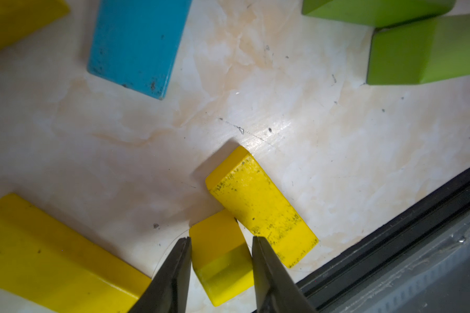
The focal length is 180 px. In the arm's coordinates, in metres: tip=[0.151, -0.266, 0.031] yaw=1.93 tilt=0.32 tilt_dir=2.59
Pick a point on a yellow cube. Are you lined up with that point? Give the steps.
Yellow cube: at (239, 184)
Spot straight below the gripper: (220, 248)
Gap right in the image: about 0.013 m
Gap up in the image: about 0.030 m
Image right, in the arm's axes = (cos(yaw), sin(yaw)) = (cos(1.93), sin(1.93)) = (-0.352, 0.936)
Image up, in the arm's axes = (-sin(yaw), cos(yaw)) = (-0.936, -0.352)
Move = gap right * image right + gap up * image up = 0.013 * (-0.352, 0.936) + 0.030 * (-0.936, -0.352) = (-0.033, 0.002) m
Target = tip + move = (0.151, -0.266) + (-0.033, 0.002) = (0.118, -0.264) m
Length of the move = sqrt((-0.033)^2 + 0.002^2) = 0.033 m
Lined up (within 0.02 m)? 0.033 >= 0.02, so no
